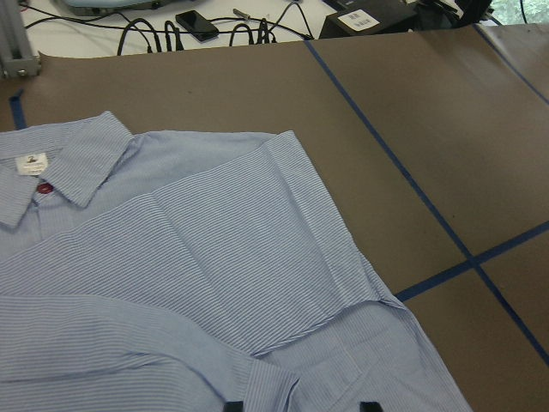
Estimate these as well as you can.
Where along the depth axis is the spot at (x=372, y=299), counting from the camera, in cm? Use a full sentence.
The depth of the spot at (x=372, y=299) is 37.7 centimeters.
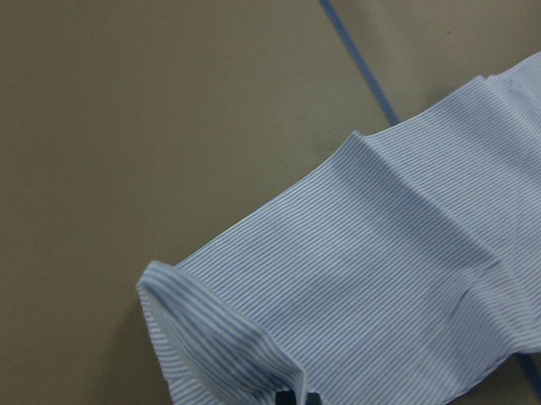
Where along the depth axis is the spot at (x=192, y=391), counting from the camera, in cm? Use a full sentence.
The depth of the spot at (x=192, y=391) is 19.6 centimeters.
